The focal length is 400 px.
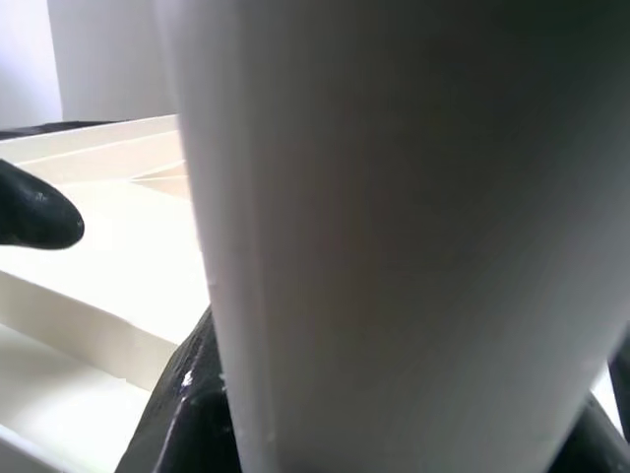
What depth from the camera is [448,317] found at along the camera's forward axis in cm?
6.8

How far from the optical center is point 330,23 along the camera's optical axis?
2.13 inches

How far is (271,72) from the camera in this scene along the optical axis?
0.190 ft

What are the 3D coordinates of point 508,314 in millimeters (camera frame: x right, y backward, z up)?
(33, -68, -14)

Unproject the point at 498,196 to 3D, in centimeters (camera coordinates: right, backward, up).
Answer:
(2.8, -6.0, 0.5)

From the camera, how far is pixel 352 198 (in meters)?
0.062

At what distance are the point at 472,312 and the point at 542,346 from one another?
1.6cm

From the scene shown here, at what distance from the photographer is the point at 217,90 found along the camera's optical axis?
0.202ft

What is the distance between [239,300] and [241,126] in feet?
0.105

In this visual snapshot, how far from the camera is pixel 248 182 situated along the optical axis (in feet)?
0.216

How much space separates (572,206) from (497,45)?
28 mm

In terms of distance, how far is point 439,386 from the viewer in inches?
2.92

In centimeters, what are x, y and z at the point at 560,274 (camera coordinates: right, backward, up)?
(4.1, -6.6, -0.7)

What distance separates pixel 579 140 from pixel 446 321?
3.5cm

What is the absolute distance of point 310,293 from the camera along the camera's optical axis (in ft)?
0.227

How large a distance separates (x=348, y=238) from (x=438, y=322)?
22 mm

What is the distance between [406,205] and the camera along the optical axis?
0.201 ft

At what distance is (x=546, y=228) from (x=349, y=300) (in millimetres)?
34
